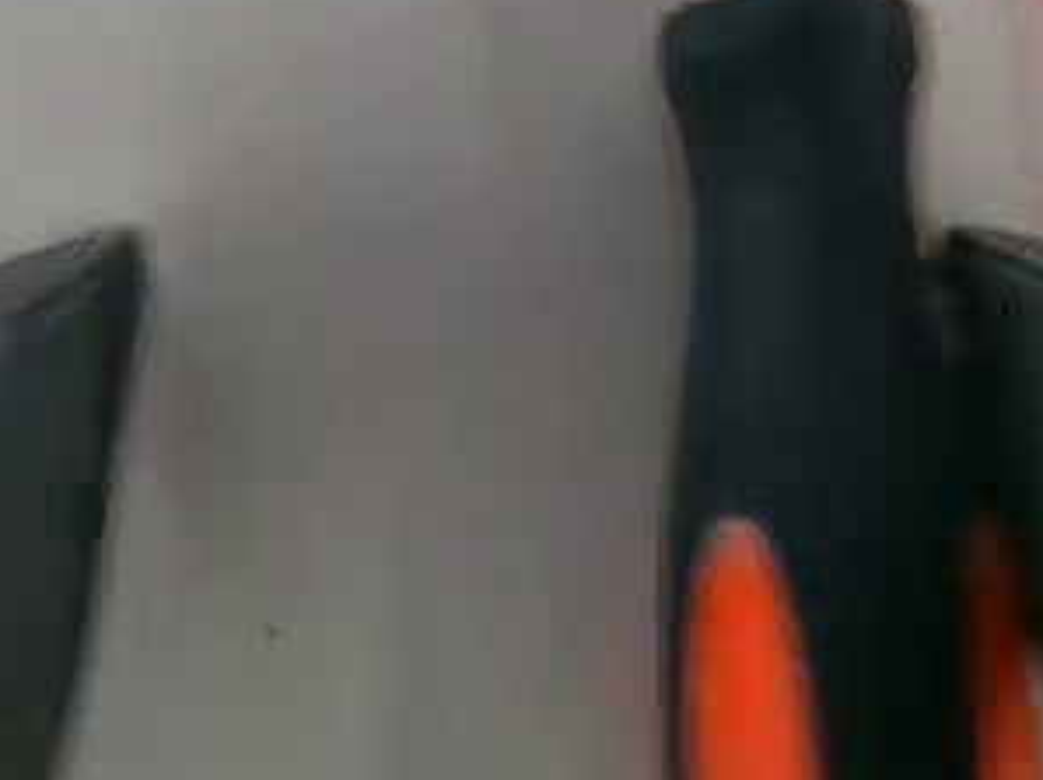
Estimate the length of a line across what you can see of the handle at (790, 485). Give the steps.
True size: about 1.9 cm
Opposite edges: (669, 493), (962, 475)
Size in the image = sqrt((962 - 669)^2 + (493 - 475)^2) = 294 px
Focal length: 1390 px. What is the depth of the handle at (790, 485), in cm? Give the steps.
Distance = focal length * true size / size in the image = 1390 * 1.9 / 294 = 9.0 cm
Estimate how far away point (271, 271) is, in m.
0.105
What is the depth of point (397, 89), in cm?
10.9
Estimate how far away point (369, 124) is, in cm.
10.8
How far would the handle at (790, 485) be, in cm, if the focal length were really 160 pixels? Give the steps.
Distance = focal length * true size / size in the image = 160 * 1.9 / 294 = 1.0 cm
